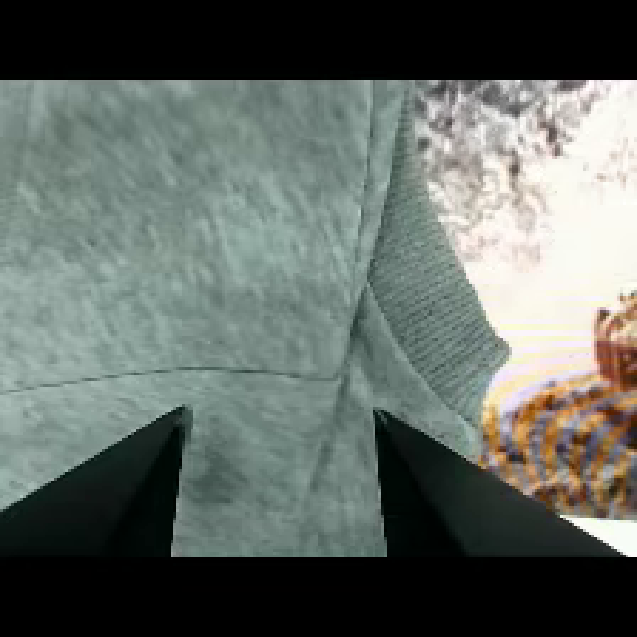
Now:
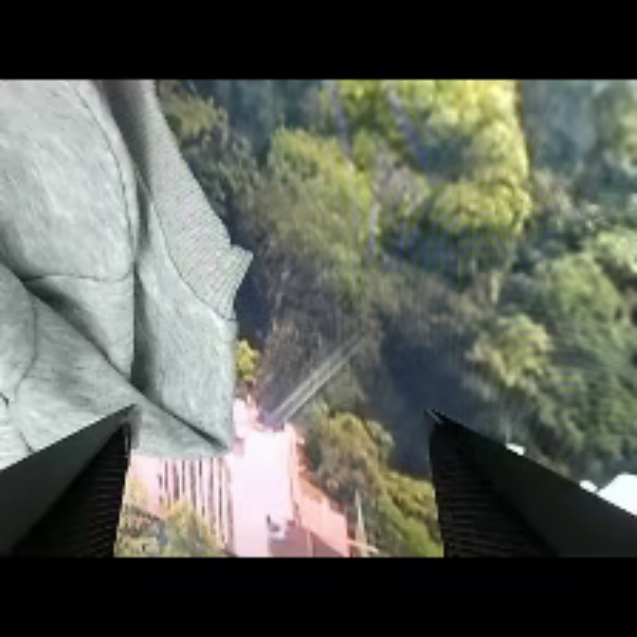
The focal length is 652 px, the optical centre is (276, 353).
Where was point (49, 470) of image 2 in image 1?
on the gripper
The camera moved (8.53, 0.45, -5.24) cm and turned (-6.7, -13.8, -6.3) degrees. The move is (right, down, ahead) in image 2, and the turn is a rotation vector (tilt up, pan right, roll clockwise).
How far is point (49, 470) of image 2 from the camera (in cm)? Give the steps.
In image 1: it moves with the camera, so can't triangulate
Estimated depth ≈ 8.8 cm
